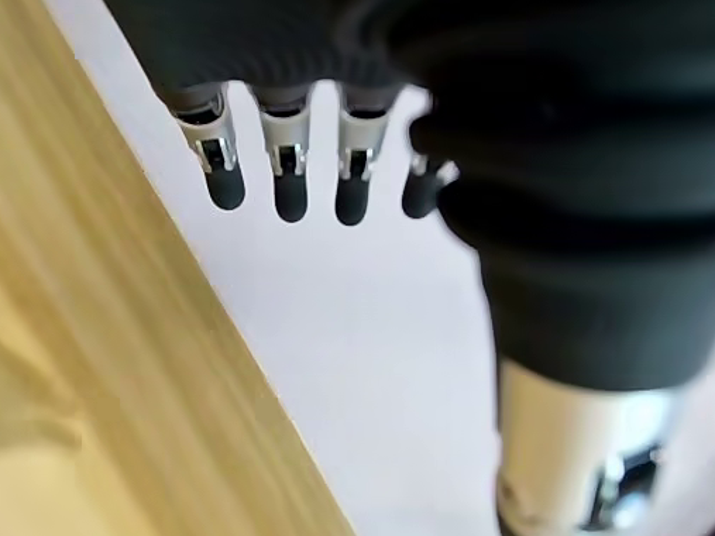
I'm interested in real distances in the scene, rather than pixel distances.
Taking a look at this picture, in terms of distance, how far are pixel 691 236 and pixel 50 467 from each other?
0.126 meters

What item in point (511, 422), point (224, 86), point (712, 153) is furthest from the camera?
point (224, 86)

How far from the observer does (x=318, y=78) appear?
84mm

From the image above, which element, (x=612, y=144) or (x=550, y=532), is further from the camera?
(x=550, y=532)

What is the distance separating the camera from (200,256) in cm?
21.6

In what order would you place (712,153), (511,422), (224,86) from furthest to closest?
1. (224,86)
2. (511,422)
3. (712,153)

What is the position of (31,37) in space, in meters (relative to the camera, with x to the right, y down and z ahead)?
(-0.079, -0.056, 0.109)

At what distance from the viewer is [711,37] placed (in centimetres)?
4.3

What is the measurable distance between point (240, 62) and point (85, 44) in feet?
0.594

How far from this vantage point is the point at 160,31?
0.071m

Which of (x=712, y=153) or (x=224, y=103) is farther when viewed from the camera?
(x=224, y=103)

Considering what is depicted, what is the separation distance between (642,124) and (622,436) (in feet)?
0.148

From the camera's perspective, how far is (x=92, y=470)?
9.9 centimetres

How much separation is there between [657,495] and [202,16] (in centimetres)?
38.0

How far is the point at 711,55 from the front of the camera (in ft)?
0.145

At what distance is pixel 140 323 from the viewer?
108 mm

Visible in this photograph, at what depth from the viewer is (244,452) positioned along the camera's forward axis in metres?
0.113

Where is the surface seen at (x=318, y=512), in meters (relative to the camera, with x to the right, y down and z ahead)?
(-0.011, 0.067, 0.118)

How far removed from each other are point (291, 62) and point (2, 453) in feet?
0.333

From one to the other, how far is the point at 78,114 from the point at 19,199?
0.025 m

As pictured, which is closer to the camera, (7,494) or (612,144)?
(612,144)

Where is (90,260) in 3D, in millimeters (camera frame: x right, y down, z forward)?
(-64, -2, 107)

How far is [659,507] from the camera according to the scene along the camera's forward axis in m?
0.296
